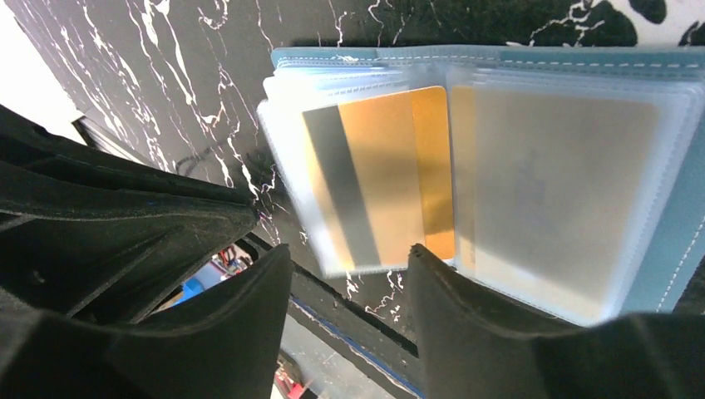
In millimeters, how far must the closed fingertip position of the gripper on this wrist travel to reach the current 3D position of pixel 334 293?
178

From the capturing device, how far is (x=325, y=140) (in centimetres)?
13.4

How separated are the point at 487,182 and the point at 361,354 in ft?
0.945

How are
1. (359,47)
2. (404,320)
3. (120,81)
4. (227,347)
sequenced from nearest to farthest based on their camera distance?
(227,347)
(359,47)
(404,320)
(120,81)

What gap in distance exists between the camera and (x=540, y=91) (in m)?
0.096

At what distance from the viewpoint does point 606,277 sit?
0.377 ft

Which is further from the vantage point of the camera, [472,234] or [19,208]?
[472,234]

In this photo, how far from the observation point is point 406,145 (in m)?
0.130

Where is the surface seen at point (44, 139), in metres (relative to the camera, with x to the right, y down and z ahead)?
(-0.106, -0.022, 0.122)

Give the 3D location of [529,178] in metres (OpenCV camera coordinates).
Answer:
(0.056, -0.008, 0.113)

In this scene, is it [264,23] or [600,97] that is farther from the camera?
[264,23]

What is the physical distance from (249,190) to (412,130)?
0.196 m

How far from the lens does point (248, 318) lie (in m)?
0.098

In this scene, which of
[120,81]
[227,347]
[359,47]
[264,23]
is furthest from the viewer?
[120,81]

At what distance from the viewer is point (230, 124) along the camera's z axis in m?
0.240

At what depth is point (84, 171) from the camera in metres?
0.126

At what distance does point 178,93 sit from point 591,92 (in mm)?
263

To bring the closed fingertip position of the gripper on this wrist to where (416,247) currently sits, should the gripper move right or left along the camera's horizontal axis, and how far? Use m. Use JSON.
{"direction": "right", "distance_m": 0.027}

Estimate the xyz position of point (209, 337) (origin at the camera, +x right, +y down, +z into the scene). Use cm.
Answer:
(-2.9, 2.7, 7.3)

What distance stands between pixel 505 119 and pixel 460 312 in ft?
0.194

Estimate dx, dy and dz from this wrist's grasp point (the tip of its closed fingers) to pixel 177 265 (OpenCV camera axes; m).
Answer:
(-0.074, 0.008, 0.006)

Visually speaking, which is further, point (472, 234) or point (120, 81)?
point (120, 81)

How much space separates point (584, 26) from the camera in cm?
8.8

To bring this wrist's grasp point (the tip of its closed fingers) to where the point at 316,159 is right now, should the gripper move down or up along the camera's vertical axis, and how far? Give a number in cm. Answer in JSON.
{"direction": "up", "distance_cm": 3.6}

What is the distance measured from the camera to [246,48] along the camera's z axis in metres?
0.180

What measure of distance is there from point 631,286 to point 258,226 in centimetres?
27.6

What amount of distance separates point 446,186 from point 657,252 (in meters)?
0.065
